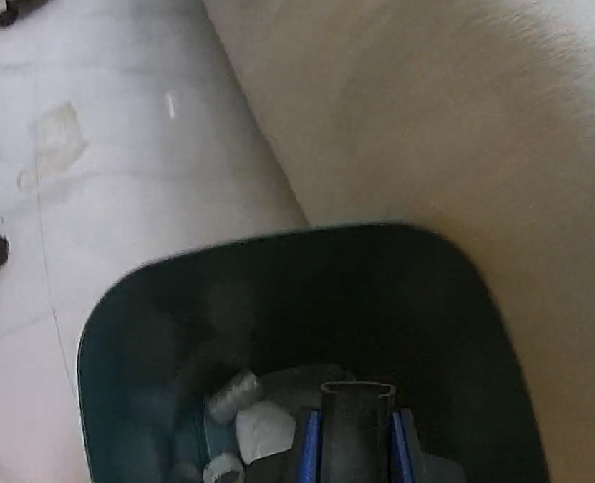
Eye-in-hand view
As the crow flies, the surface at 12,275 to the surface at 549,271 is 590 millimetres.
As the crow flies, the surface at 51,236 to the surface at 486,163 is 535 millimetres.
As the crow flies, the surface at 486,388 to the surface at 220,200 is 418 millimetres.
